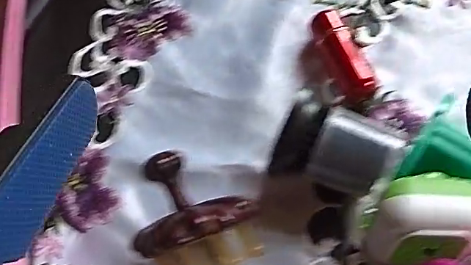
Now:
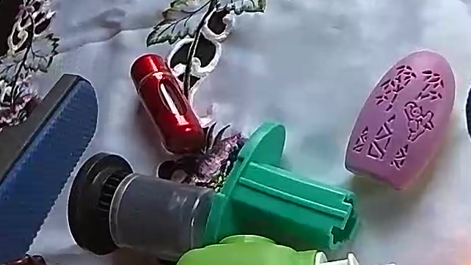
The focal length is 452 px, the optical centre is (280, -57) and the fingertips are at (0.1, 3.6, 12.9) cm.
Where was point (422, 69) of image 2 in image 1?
out of view
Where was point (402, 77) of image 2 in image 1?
out of view
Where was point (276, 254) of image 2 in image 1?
out of view
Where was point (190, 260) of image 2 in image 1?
[407, 184]
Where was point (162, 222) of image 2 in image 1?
[369, 152]
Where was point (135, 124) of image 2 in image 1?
[299, 66]
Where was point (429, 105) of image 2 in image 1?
out of view
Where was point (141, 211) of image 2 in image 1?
[348, 139]
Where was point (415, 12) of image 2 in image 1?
out of view
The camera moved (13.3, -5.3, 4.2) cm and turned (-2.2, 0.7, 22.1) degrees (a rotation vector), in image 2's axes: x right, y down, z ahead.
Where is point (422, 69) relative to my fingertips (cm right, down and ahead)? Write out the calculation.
Same point in image 1: out of view, so can't triangulate
Estimated depth ≈ 20.9 cm
Right of the camera ≈ 7.0 cm
Down from the camera ≈ 6.2 cm
From the fingertips = (right, down, depth) − fingertips = (7.0, 6.2, 20.9) − (0.1, 3.6, 12.9) = (6.9, 2.6, 8.0) cm
Between the fingers? no
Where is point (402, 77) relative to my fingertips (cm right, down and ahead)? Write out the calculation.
Same point in image 1: out of view, so can't triangulate
Estimated depth ≈ 20.9 cm
Right of the camera ≈ 6.0 cm
Down from the camera ≈ 6.6 cm
From the fingertips = (right, down, depth) − fingertips = (6.0, 6.6, 20.9) − (0.1, 3.6, 12.9) = (5.9, 3.0, 8.0) cm
Between the fingers? no
